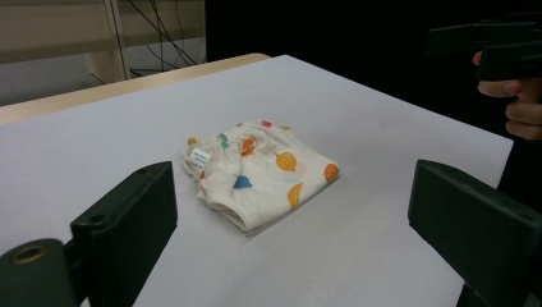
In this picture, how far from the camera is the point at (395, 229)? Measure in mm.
289 millimetres

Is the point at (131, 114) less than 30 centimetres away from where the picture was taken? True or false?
false

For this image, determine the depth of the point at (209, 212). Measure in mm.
282 millimetres

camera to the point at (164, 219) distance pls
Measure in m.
0.083 metres

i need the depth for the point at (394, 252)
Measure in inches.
10.5 inches

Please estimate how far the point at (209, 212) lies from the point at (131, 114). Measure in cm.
22.7 centimetres

